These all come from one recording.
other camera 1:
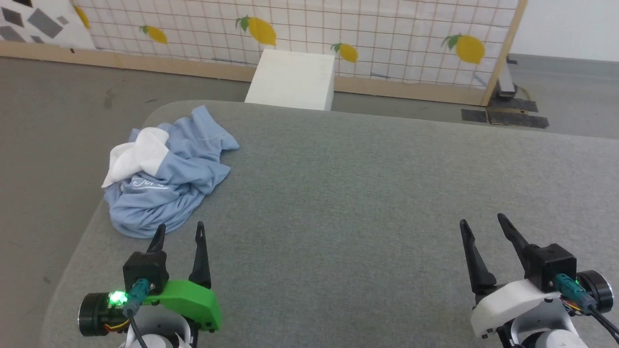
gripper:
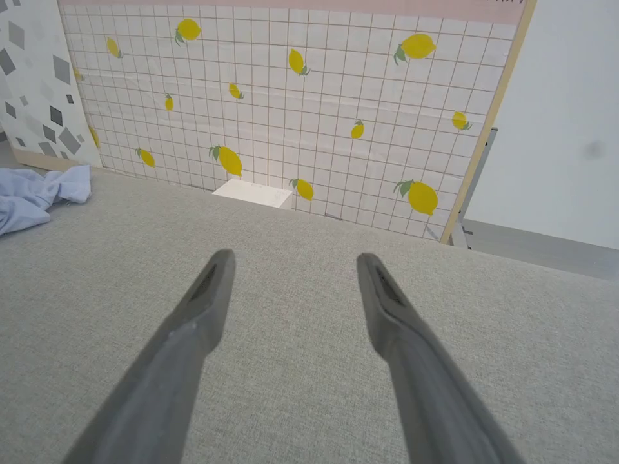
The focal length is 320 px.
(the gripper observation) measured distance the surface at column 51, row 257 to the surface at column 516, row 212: 118.7 centimeters
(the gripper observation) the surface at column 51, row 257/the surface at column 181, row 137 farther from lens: the surface at column 181, row 137
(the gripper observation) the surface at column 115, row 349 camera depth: 23.7 centimeters
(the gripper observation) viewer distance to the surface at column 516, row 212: 105.0 centimeters
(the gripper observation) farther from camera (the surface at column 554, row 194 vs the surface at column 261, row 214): the surface at column 554, row 194
